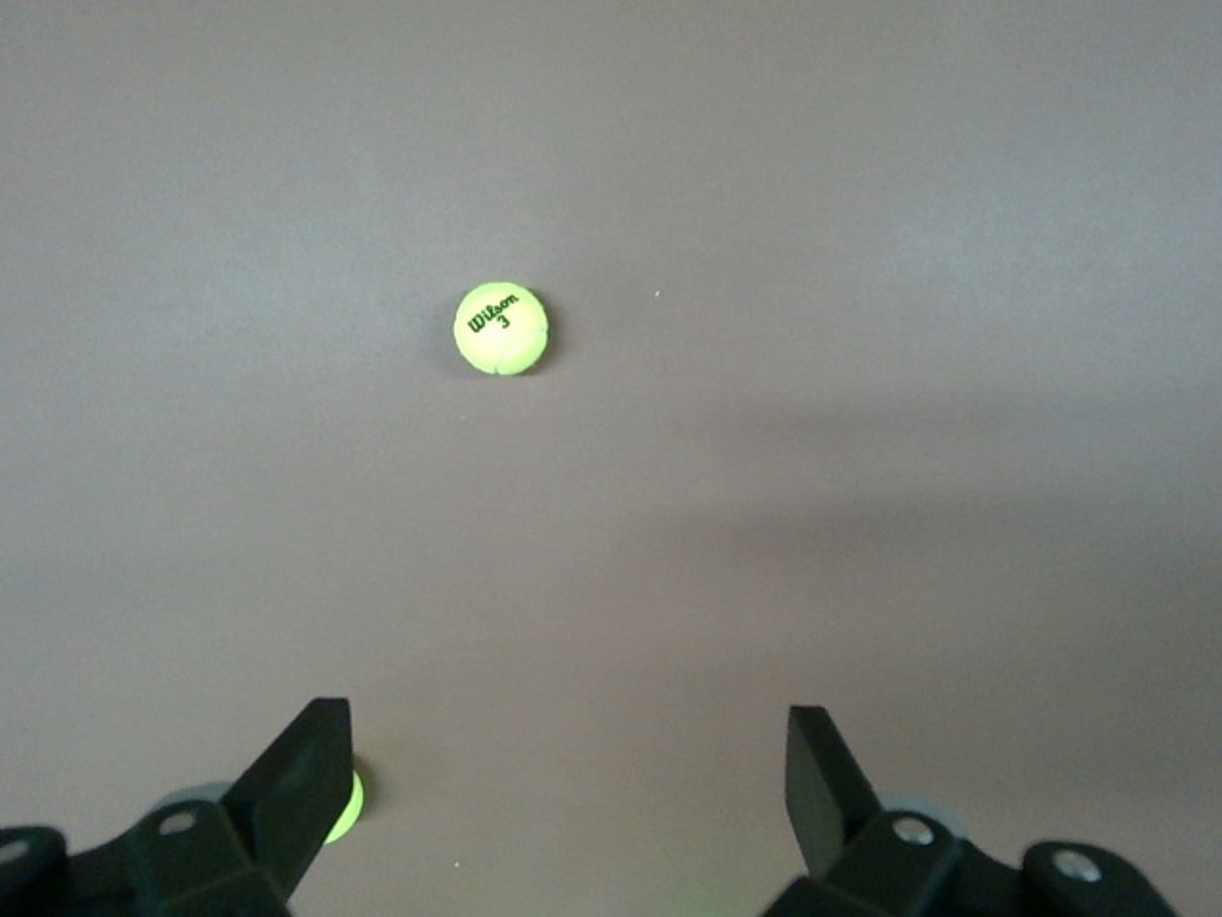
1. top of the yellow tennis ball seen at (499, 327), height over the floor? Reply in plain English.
It reaches 63mm.
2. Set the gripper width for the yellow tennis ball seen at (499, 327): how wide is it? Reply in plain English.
Probably around 66mm.
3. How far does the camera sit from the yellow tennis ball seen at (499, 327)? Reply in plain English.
Estimated at 524mm.
